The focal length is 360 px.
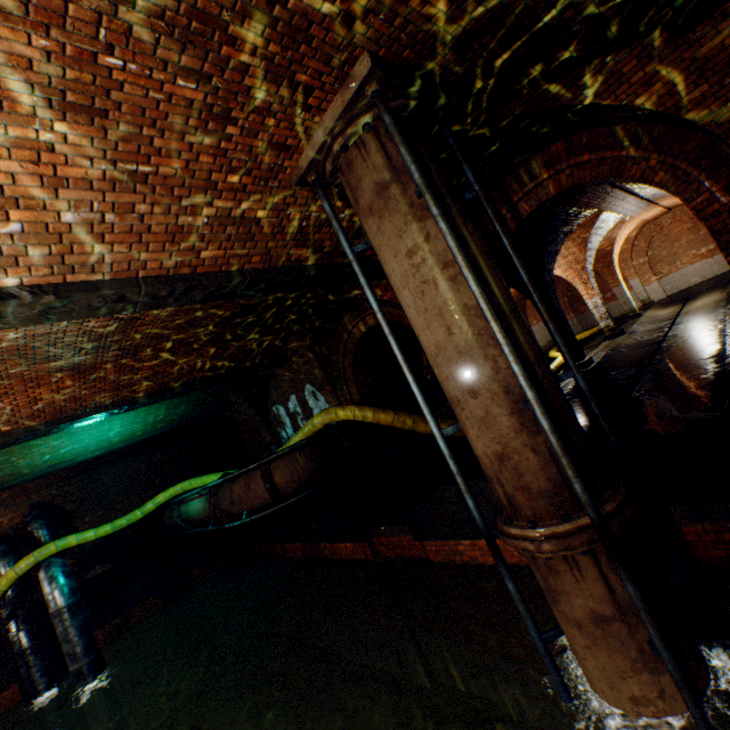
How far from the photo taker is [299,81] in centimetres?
302

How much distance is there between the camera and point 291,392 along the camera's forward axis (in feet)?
44.1

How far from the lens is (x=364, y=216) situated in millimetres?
3777

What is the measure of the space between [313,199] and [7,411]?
626cm

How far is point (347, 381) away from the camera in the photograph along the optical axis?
438 inches

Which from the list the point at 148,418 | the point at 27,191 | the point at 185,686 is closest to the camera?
the point at 27,191

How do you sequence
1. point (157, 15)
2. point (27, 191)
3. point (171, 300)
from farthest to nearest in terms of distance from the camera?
1. point (171, 300)
2. point (27, 191)
3. point (157, 15)

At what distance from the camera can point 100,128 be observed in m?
2.63

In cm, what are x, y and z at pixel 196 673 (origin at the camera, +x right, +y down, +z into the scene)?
(-591, 1083, 1281)

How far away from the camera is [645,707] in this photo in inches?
119

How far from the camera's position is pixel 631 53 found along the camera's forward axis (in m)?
4.19

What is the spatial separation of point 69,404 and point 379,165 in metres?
7.15

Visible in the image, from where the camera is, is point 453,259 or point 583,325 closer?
point 453,259

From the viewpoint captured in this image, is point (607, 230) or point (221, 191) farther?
point (607, 230)

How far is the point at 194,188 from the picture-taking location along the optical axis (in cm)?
347

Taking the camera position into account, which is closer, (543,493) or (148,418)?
(543,493)

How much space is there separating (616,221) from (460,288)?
16.2m

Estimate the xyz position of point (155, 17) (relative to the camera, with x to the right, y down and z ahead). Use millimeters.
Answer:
(-1259, -2089, 2195)

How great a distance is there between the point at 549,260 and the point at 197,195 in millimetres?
10830

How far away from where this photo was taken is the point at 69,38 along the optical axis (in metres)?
2.11

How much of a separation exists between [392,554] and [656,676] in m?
5.92

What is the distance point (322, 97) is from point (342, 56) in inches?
14.8

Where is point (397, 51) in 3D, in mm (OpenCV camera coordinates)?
(280, -2692, 3139)
